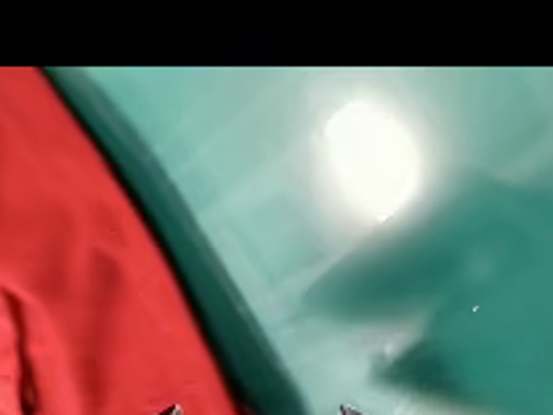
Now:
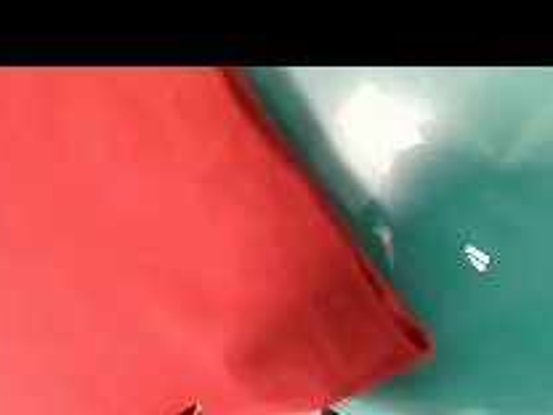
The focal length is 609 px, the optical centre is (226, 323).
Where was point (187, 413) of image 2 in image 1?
on the gripper
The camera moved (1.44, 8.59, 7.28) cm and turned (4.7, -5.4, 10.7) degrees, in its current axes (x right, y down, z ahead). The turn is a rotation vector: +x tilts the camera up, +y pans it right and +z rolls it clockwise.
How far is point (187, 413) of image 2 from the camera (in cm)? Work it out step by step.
In image 1: it moves with the camera, so can't triangulate
Estimated depth ≈ 18.8 cm
